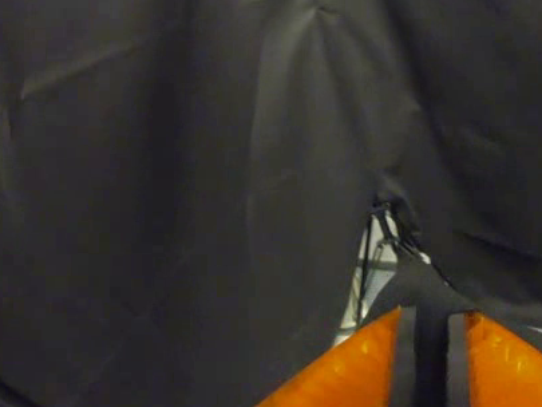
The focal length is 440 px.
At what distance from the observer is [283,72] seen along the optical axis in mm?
739

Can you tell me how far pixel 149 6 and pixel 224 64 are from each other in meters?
0.178

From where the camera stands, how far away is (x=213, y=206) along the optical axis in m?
0.719

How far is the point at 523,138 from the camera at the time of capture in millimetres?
781

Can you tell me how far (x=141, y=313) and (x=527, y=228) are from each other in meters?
0.904

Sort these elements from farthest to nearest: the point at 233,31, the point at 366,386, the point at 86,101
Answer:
1. the point at 233,31
2. the point at 86,101
3. the point at 366,386

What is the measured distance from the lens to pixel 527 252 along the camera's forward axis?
994 millimetres

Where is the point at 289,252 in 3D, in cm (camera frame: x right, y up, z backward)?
(3.3, -11.0, -85.8)

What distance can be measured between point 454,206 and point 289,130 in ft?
1.687

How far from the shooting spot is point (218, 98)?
67.3 centimetres

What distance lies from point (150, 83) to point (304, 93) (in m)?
0.325

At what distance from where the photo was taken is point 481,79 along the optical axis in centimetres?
74.4

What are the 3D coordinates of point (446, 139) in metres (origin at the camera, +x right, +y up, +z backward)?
(0.389, 0.158, -0.885)

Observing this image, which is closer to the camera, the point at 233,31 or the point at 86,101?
the point at 86,101

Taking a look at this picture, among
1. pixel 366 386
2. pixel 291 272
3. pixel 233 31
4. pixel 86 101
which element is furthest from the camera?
pixel 291 272

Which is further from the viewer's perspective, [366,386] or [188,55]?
[188,55]

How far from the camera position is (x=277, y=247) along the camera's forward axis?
832mm

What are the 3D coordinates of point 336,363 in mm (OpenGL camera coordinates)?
(14, -52, -114)

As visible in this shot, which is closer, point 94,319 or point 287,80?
point 94,319

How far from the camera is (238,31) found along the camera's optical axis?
664 millimetres

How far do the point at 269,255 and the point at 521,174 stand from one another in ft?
1.945

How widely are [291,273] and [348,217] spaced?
0.202 m

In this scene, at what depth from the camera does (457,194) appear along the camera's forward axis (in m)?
0.985
